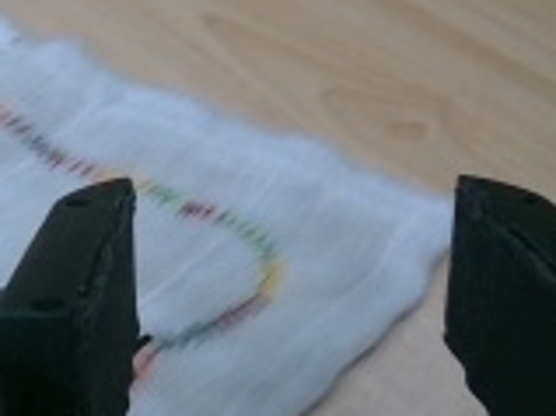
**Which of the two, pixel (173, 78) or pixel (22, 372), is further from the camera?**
pixel (173, 78)

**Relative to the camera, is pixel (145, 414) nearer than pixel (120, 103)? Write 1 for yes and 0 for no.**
1

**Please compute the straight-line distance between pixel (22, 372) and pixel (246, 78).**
~5.4 inches

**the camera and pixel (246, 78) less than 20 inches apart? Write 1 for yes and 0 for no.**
1

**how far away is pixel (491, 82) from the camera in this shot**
~8.2 inches

